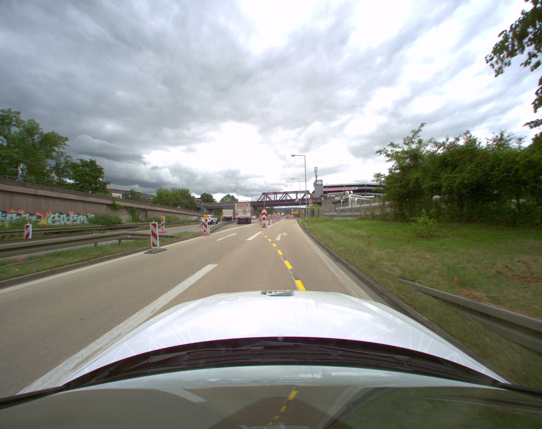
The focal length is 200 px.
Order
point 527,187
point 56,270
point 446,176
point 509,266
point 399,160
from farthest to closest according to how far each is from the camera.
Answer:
point 399,160 → point 446,176 → point 527,187 → point 56,270 → point 509,266

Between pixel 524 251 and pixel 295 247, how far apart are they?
692cm

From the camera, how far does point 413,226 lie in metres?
10.6

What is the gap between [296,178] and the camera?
56349 mm

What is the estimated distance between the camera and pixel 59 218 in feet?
85.1

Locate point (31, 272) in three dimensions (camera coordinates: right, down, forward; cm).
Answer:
(-618, 147, 516)

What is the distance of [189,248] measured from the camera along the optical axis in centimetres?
934

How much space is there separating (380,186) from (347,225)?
415cm

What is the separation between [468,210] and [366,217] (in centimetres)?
1182

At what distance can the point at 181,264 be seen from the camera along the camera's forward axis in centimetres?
629

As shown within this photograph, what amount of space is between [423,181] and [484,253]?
8280 mm

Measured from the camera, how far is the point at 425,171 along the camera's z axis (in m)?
13.3

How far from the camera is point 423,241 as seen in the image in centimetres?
788

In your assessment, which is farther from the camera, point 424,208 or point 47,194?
point 47,194

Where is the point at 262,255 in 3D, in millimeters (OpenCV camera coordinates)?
(-457, 1555, 7503)

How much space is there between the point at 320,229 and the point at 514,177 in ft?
34.2

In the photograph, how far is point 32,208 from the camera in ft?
76.2

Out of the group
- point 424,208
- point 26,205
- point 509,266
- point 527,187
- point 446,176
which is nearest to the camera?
point 509,266

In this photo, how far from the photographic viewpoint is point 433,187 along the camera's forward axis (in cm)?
1154

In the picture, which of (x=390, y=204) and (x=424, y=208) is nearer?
(x=424, y=208)

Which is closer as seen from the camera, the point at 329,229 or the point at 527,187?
the point at 527,187

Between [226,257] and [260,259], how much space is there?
1.24m

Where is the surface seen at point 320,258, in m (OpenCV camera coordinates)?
(1.54, 1.50, 6.82)
